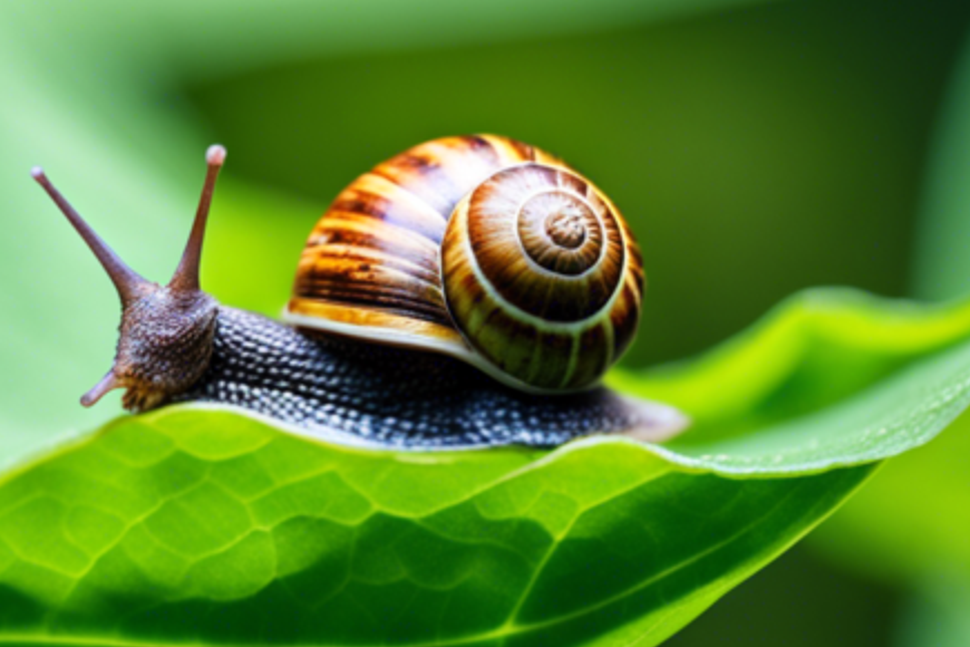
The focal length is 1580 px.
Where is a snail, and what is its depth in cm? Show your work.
Pixel: (409, 311)
Edges: (119, 333), (641, 297)
Size in pixels = √((641 − 119)² + (333 − 297)²) = 523 px
True size ≈ 3.7 cm
Distance = focal length × true size ÷ size in pixels = 1580 × 3.7 ÷ 523 = 11.2 cm
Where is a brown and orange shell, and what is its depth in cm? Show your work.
Pixel: (476, 262)
Edges: (311, 235), (645, 288)
Size in pixels = √((645 − 311)² + (288 − 235)²) = 338 px
True size ≈ 2.4 cm
Distance = focal length × true size ÷ size in pixels = 1580 × 2.4 ÷ 338 = 11.2 cm
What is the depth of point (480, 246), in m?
0.110
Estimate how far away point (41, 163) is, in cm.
14.4
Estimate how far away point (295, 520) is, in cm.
7.7
